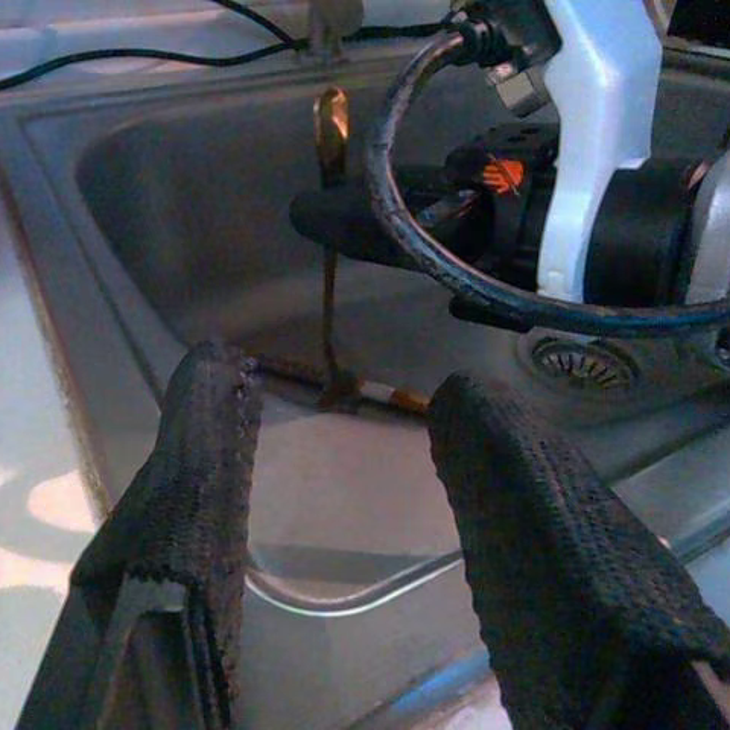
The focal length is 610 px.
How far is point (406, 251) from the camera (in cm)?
13.4
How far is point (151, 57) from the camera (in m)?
0.449
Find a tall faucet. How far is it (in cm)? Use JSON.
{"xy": [327, 26], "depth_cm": 43.4}
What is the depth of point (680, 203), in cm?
15.7
